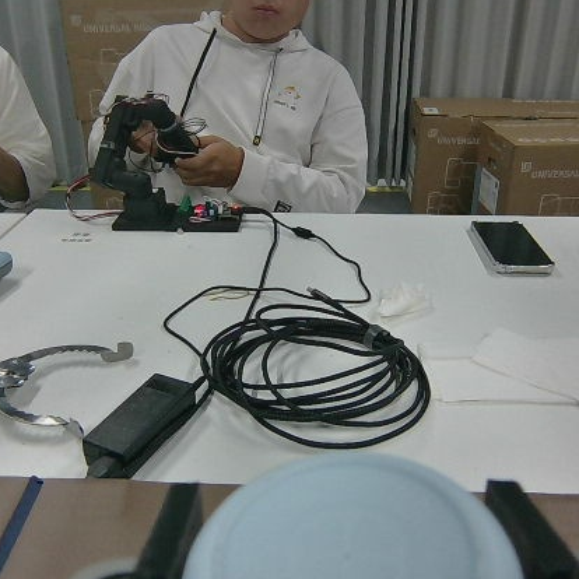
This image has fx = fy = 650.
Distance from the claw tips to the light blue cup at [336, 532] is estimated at 2.0 cm.
